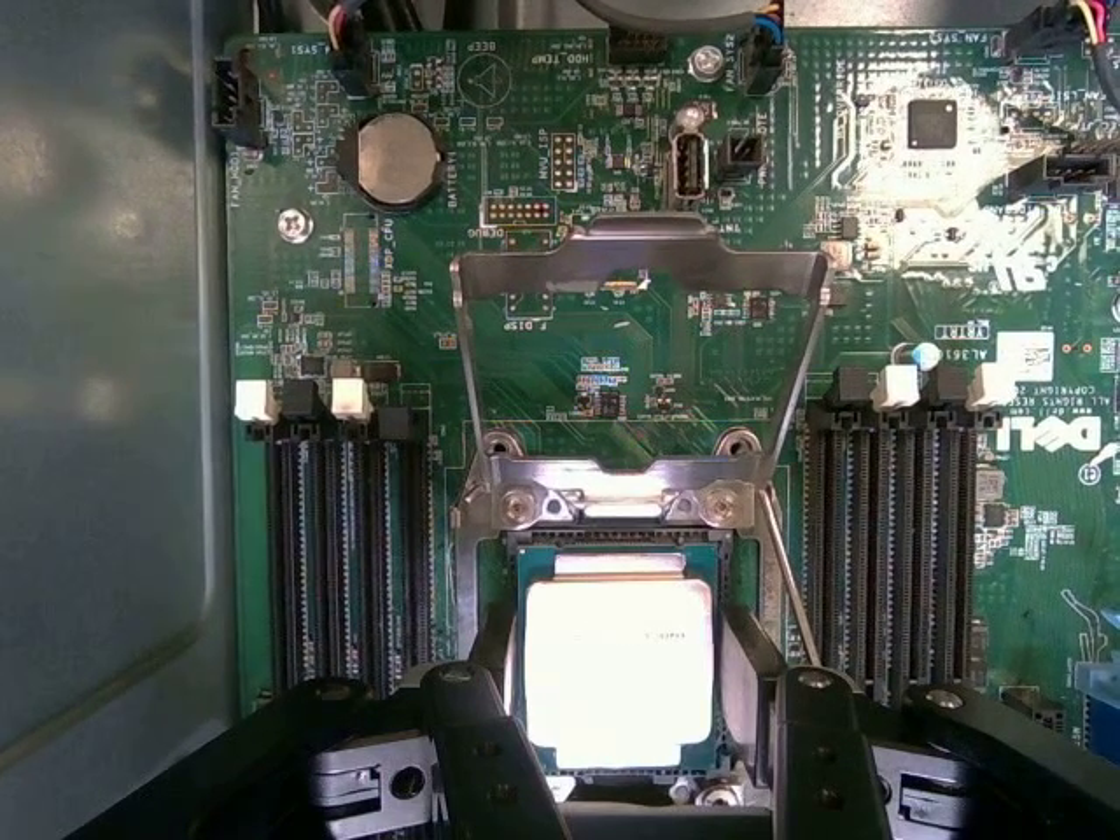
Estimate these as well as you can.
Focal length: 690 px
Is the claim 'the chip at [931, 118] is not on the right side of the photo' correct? no
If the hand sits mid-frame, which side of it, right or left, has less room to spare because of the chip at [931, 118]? right
